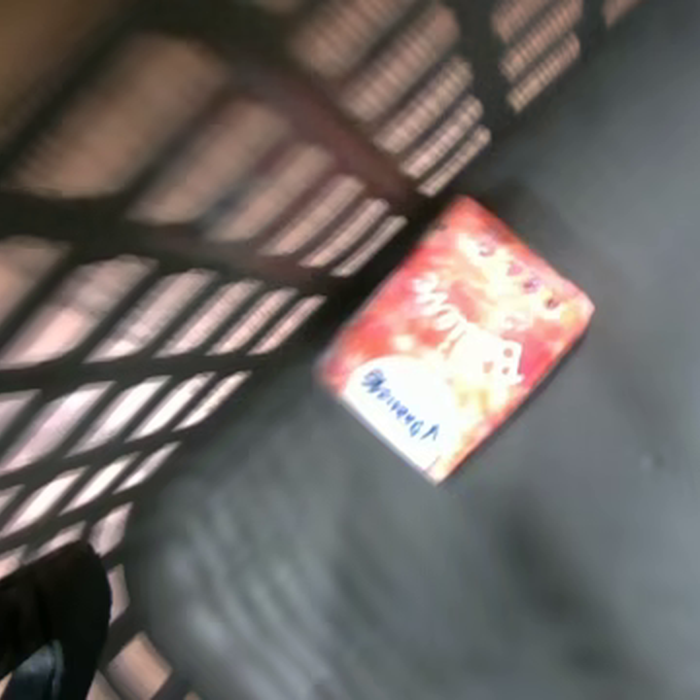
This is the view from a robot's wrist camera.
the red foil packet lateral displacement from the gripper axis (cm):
right: 0.7
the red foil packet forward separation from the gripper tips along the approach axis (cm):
10.3
